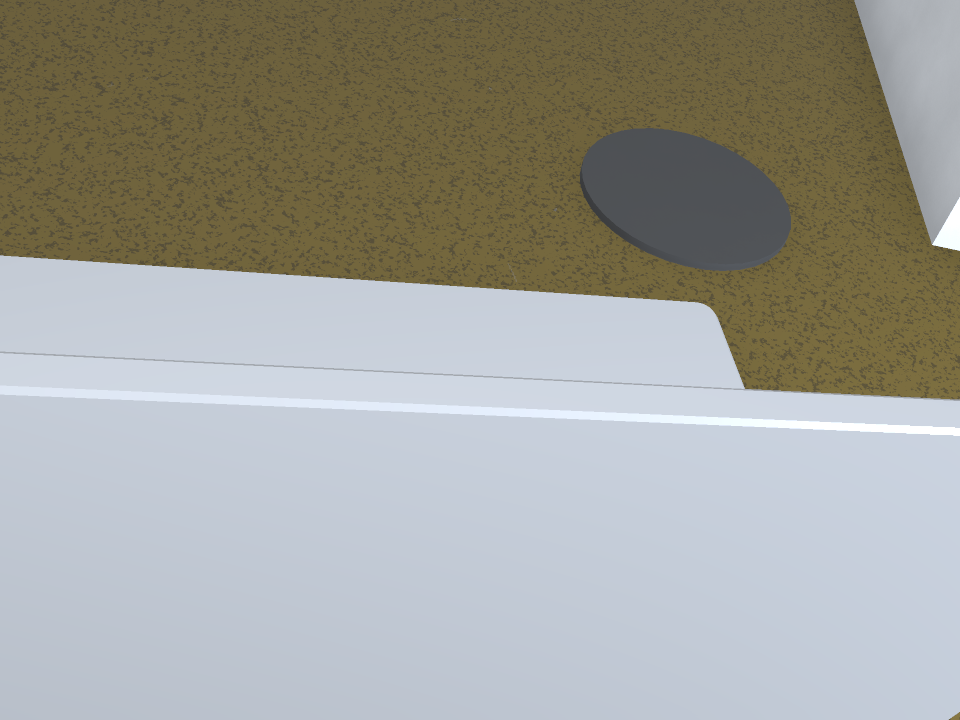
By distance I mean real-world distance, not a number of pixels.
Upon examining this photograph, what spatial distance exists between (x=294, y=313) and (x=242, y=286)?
23mm

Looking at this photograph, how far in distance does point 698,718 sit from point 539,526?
131mm

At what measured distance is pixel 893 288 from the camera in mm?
608

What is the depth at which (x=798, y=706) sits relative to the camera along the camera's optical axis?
35.6cm

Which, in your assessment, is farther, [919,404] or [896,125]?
[896,125]

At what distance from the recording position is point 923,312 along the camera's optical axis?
599 millimetres

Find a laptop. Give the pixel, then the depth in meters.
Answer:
(450,510), 0.244 meters

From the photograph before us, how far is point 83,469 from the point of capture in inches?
8.64

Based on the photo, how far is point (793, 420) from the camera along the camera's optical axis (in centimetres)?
23.2

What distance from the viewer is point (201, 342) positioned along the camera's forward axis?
18.58 inches

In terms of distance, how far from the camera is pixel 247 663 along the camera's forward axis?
294 mm

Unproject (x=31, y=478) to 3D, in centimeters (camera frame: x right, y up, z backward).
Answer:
(-7.5, -2.0, -22.0)

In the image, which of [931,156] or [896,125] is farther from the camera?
[896,125]

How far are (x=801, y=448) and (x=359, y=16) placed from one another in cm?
49.8

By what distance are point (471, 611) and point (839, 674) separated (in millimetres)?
113

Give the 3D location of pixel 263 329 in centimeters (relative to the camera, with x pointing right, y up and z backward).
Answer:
(-8.0, 1.1, -48.3)

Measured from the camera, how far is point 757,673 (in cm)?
33.2

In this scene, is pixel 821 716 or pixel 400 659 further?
pixel 821 716
